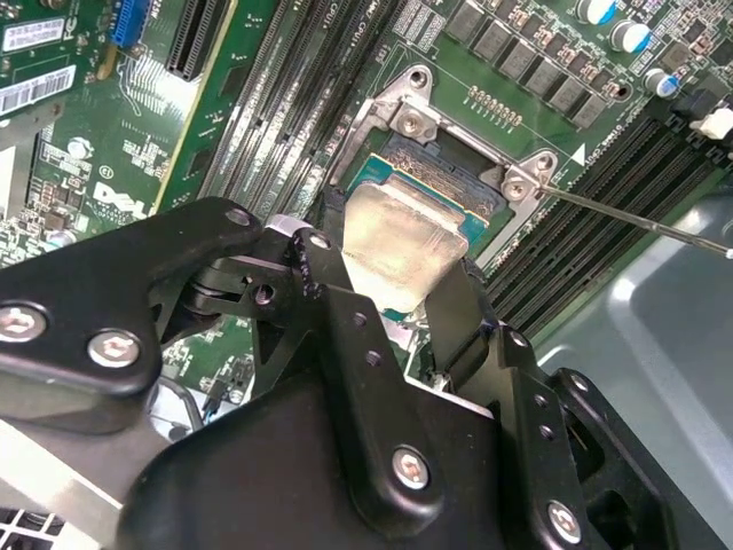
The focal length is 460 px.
The vector from the screws at (411, 468) to the spot at pixel (599, 447) has a length of 6 centimeters.
The vector from the spot at pixel (285, 520) to the spot at pixel (167, 20) has a length of 15 centimeters.
The vector from the spot at pixel (517, 102) to the spot at pixel (221, 345) has a length of 17 centimeters.
